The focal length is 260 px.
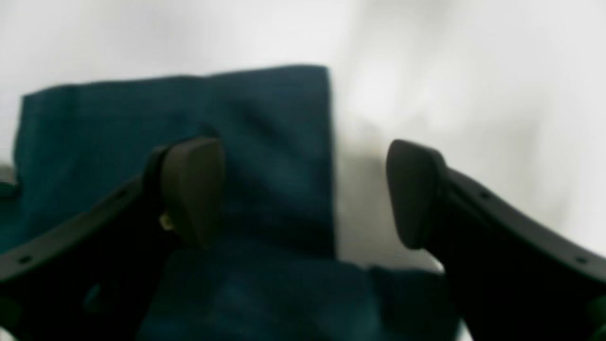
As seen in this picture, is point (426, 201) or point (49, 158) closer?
point (426, 201)

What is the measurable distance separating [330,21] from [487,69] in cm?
8.1

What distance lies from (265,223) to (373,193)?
0.056 m

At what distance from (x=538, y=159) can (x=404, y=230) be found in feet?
0.279

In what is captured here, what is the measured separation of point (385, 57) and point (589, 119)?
97 millimetres

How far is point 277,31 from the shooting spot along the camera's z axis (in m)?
0.136

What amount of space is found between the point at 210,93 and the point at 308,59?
5.3 cm

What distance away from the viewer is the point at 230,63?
0.138 meters

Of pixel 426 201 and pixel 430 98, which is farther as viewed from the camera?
pixel 430 98

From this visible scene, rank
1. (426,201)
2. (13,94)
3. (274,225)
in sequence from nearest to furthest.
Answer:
(426,201) < (274,225) < (13,94)

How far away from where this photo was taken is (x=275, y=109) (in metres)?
0.111

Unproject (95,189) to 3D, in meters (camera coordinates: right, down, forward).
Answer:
(-0.093, 0.008, 0.116)

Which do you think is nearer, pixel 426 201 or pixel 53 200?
pixel 426 201

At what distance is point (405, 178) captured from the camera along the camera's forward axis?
8.8 centimetres

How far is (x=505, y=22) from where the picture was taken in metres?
0.124

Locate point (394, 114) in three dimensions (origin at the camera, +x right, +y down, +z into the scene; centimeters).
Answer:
(4.5, -2.8, 12.9)

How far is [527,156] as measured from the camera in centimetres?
12.0

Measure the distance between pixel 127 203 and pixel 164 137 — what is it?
0.059 metres

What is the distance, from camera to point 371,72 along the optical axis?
13.0cm

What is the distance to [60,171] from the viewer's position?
11.6 cm

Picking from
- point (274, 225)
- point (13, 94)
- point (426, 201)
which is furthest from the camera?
point (13, 94)

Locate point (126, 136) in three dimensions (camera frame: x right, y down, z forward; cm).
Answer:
(-8.0, -1.6, 11.7)

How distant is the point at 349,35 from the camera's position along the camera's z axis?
13.2 centimetres
